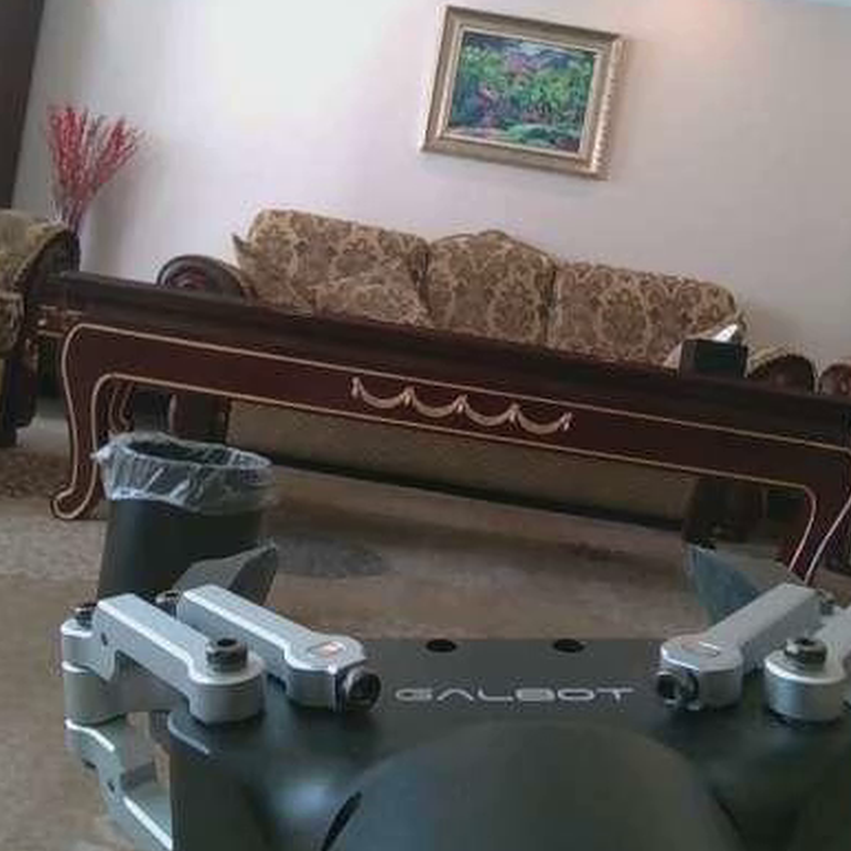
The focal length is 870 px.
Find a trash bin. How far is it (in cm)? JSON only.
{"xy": [190, 501], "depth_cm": 112.6}
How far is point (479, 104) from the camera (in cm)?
383.6
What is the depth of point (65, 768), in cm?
79.5
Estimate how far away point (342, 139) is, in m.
3.850
